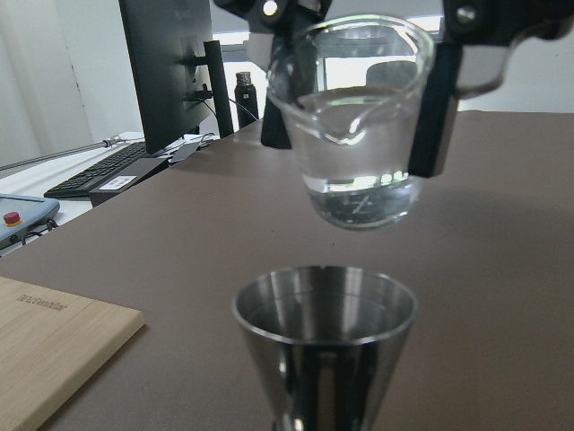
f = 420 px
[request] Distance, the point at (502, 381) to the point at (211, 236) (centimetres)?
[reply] 40.2 centimetres or so.
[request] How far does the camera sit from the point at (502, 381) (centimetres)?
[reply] Close to 33.8 centimetres.
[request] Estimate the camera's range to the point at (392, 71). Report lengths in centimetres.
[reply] Close to 12.3 centimetres.
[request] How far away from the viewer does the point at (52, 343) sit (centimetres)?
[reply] It's about 39.5 centimetres away.
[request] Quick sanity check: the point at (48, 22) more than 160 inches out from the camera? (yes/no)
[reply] No.
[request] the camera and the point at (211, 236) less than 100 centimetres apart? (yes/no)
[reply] Yes.
